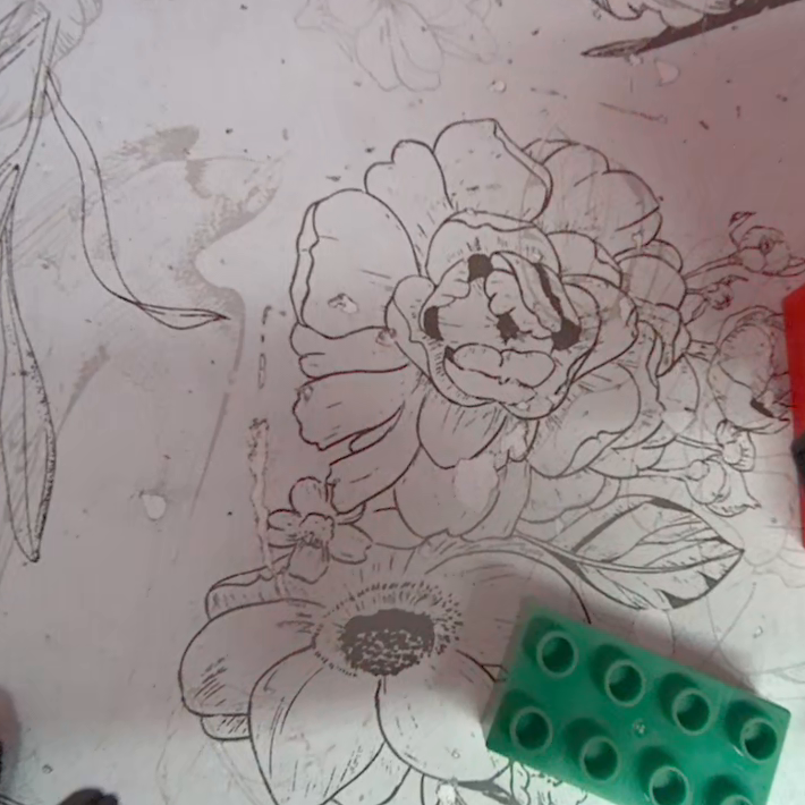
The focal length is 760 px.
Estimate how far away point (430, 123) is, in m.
0.210
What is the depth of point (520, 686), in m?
0.171
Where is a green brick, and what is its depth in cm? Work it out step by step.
Position in the image: (606, 715)
Endpoints: (506, 674), (770, 785)
Size in pixels = sqrt((770 - 506)**2 + (785 - 674)**2) = 286 px
True size ~ 6.4 cm
Depth = focal length * true size / size in pixels = 760 * 6.4 / 286 = 17.0 cm
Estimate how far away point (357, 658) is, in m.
0.189
